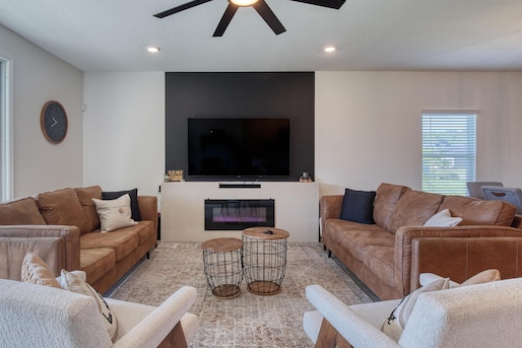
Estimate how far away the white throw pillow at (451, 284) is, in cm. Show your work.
Endpoints: (418, 282), (500, 276)
True span ≈ 30.4 cm
Span in the image = √((500 - 418)² + (282 - 276)²) = 82 px
Focal length ≈ 280 px
Depth = focal length × true span / span in the image = 280 × 30.4 / 82 = 103.8 cm
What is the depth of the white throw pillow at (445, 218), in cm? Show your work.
Endpoints: (426, 220), (462, 220)
True span ≈ 29.6 cm
Span in the image = 462 - 426 = 36 px
Depth = focal length × true span / span in the image = 280 × 29.6 / 36 = 230.2 cm
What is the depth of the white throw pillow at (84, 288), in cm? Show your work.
Endpoints: (61, 270), (118, 331)
True span ≈ 34.1 cm
Span in the image = √((118 - 61)² + (331 - 270)²) = 83 px
Depth = focal length × true span / span in the image = 280 × 34.1 / 83 = 115.0 cm
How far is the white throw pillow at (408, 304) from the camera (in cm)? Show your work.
Endpoints: (441, 277), (386, 335)
True span ≈ 31.0 cm
Span in the image = √((441 - 386)² + (335 - 277)²) = 80 px
Depth = focal length × true span / span in the image = 280 × 31.0 / 80 = 108.5 cm
